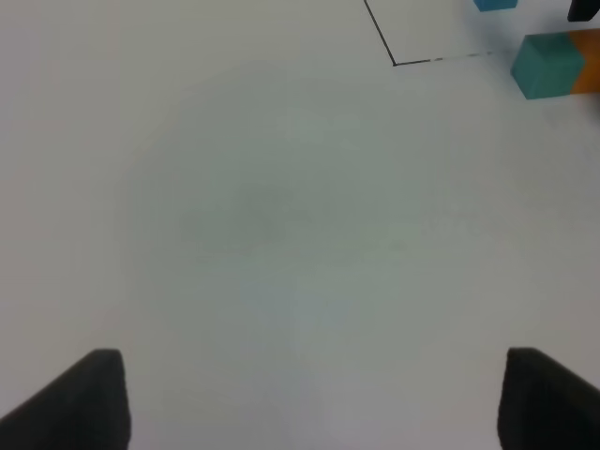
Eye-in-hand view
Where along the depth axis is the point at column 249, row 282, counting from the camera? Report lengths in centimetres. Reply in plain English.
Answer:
The range from the camera to the point at column 249, row 282 is 39.4 cm.
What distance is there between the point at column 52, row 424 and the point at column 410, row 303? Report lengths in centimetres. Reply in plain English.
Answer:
The estimated distance from the point at column 410, row 303 to the point at column 52, row 424 is 32.8 cm.
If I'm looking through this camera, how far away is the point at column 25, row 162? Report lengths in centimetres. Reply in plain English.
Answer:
In camera coordinates, the point at column 25, row 162 has a depth of 44.2 cm.
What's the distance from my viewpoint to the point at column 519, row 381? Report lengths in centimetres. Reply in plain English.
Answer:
The camera is separated from the point at column 519, row 381 by 10.2 cm.
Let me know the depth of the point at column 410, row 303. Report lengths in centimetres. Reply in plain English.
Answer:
In this image, the depth of the point at column 410, row 303 is roughly 39.4 cm.
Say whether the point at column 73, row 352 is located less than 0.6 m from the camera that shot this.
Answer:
Yes.
